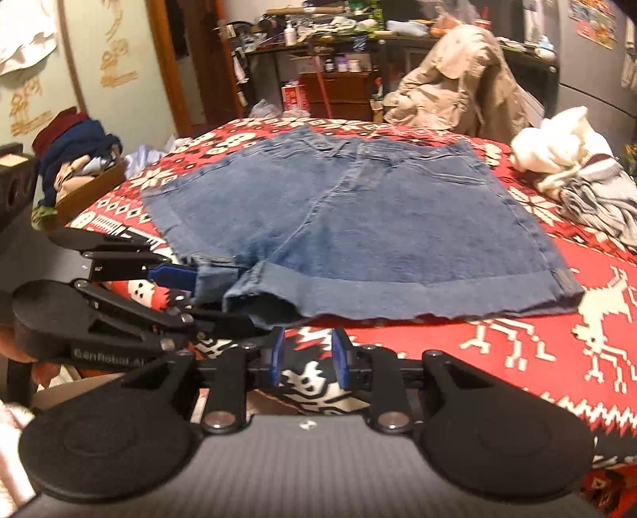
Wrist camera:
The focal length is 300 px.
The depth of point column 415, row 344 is 18.9 centimeters.
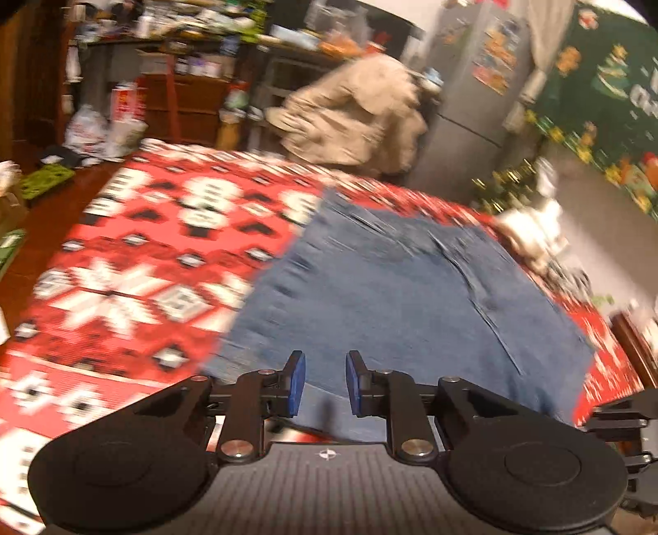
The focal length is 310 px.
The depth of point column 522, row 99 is 111.4 centimeters.
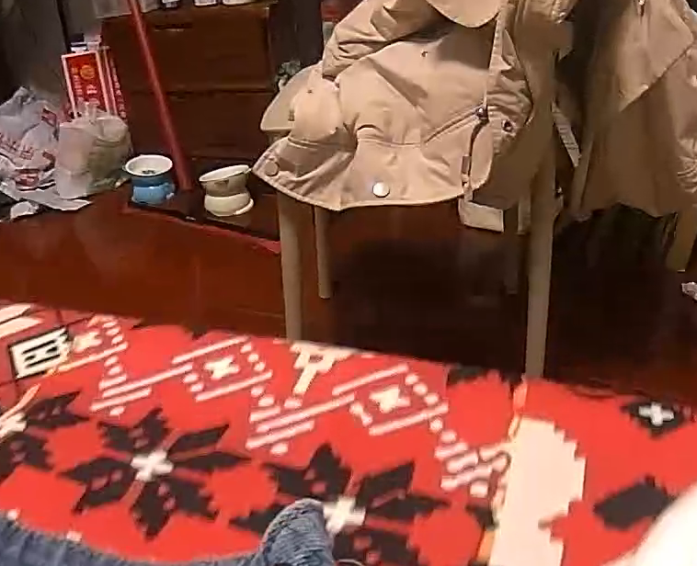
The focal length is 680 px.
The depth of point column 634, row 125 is 73.4 centimeters.
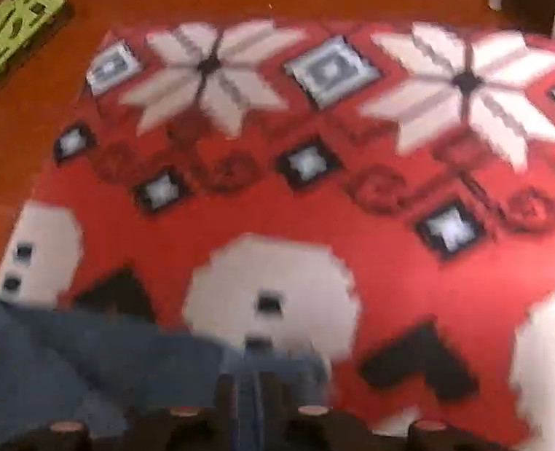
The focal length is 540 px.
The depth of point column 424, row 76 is 24.9 centimeters.
